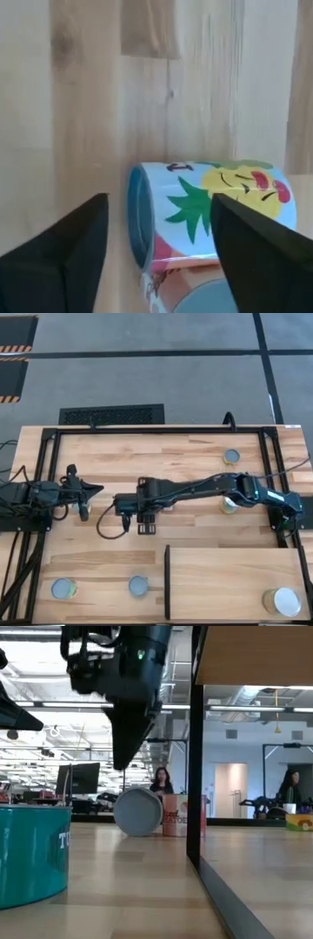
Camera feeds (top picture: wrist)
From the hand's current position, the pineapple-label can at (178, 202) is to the right.
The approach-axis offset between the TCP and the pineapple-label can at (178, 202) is 29 mm.
